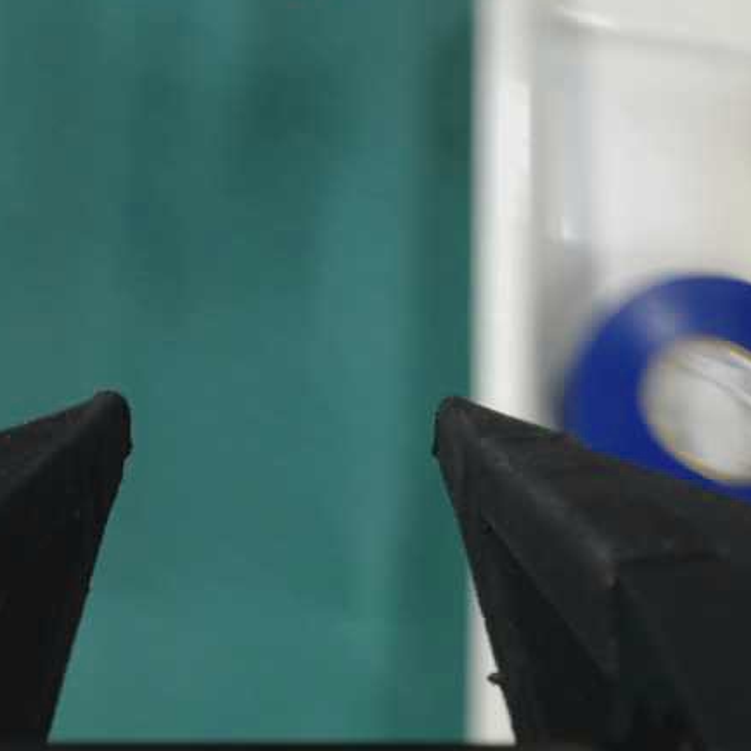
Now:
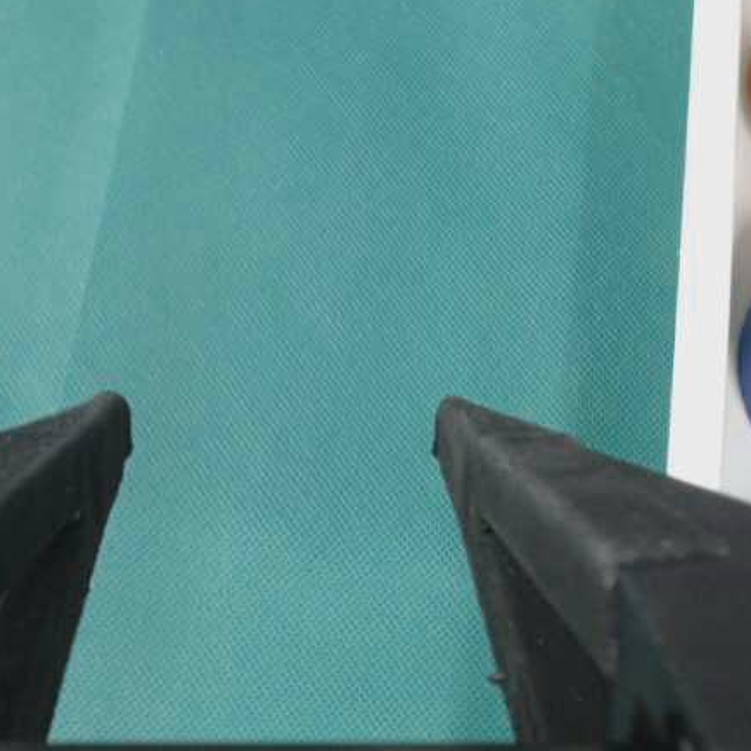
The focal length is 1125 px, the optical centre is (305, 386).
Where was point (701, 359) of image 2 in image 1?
hidden
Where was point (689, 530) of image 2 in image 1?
on the gripper
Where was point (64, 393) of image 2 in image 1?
out of view
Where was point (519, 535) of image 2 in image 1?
on the gripper
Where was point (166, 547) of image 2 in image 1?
hidden
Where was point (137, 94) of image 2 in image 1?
out of view
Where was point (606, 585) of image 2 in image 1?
on the gripper
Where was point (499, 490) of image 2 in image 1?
on the gripper
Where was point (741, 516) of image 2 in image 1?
on the gripper
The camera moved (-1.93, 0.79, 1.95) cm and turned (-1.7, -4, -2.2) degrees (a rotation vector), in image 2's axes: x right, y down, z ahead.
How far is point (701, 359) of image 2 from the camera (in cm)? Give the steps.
In image 1: hidden, so can't triangulate
Depth by eye ≈ 23.2 cm
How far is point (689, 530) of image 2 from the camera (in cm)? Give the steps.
In image 1: it moves with the camera, so can't triangulate
Depth by eye ≈ 9.7 cm
